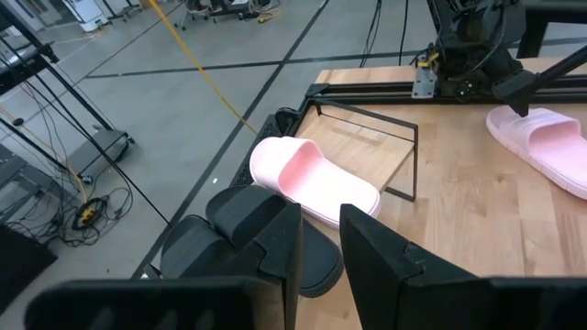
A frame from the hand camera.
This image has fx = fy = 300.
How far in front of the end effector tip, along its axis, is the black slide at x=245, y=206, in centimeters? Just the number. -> 28
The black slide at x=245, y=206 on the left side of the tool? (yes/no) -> yes
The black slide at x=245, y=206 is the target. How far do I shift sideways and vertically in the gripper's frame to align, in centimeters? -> 8 to the left; 14 down
